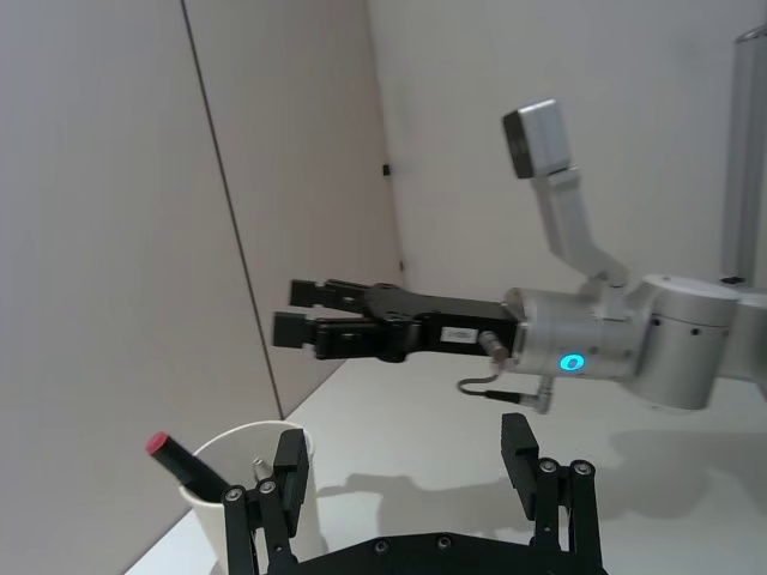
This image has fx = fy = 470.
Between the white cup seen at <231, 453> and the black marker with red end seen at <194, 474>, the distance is 4.6 centimetres.
